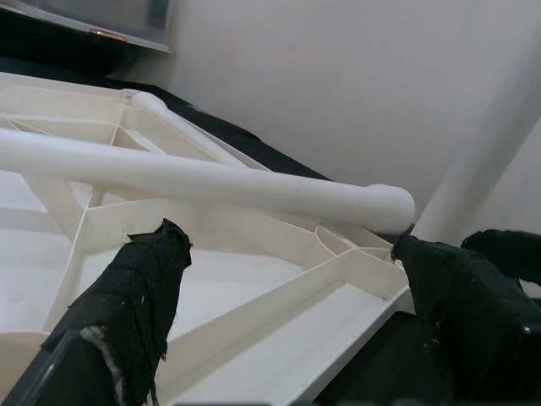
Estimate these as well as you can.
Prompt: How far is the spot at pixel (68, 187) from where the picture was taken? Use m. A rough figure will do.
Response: Somewhere near 0.24 m.

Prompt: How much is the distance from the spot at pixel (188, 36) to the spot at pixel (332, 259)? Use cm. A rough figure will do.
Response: 68 cm

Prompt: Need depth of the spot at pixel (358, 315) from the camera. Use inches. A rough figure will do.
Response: The depth is 10 in.

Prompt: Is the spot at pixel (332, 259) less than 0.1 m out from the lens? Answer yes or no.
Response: No.

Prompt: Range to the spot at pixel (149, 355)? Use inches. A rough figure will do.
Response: Somewhere near 3 in.

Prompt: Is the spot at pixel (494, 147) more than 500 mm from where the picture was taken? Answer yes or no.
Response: No.

